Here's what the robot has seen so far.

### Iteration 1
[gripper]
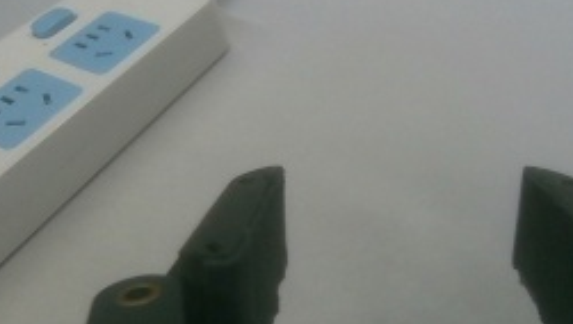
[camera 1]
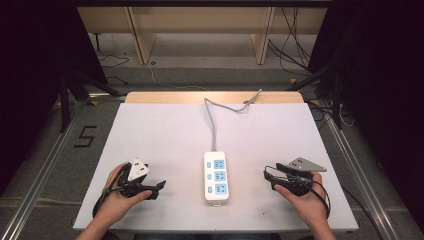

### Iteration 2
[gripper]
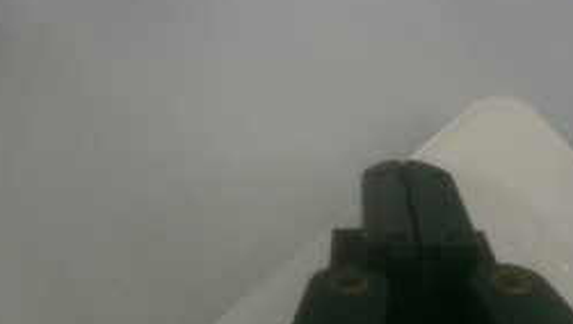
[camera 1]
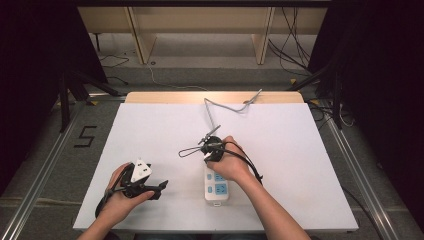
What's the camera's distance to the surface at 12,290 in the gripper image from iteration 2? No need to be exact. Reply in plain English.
The camera sees the surface at 12,290 in the gripper image from iteration 2 at a depth of 154 mm.
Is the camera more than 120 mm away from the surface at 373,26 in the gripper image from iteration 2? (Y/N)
Y
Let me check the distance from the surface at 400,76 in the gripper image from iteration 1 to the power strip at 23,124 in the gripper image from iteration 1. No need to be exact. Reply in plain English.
The real-world distance between the surface at 400,76 in the gripper image from iteration 1 and the power strip at 23,124 in the gripper image from iteration 1 is approximately 147 mm.
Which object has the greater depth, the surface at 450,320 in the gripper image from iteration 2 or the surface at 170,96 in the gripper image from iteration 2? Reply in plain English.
Comparing the surface at 170,96 in the gripper image from iteration 2 and the surface at 450,320 in the gripper image from iteration 2, the more distant object is the surface at 170,96 in the gripper image from iteration 2.
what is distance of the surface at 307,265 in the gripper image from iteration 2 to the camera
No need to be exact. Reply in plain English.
In camera coordinates, the surface at 307,265 in the gripper image from iteration 2 has a depth of 113 mm.
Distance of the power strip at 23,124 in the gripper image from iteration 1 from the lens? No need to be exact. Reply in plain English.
Along the camera's viewing axis, the power strip at 23,124 in the gripper image from iteration 1 is 190 mm out.
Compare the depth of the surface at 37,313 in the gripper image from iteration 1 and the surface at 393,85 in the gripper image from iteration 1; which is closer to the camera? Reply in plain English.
Of the surface at 37,313 in the gripper image from iteration 1 and the surface at 393,85 in the gripper image from iteration 1, the camera is closer to the surface at 37,313 in the gripper image from iteration 1.
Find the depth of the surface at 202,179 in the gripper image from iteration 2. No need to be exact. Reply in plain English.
The z-distance from the camera to the surface at 202,179 in the gripper image from iteration 2 is 152 mm.
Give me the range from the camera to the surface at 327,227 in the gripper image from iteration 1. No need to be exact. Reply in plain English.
The z-distance from the camera to the surface at 327,227 in the gripper image from iteration 1 is 173 mm.
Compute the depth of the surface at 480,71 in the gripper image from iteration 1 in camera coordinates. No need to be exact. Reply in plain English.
Along the camera's viewing axis, the surface at 480,71 in the gripper image from iteration 1 is 208 mm out.
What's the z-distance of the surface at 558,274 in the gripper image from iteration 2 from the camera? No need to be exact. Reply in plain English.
The estimated depth of the surface at 558,274 in the gripper image from iteration 2 from the camera is 104 mm.
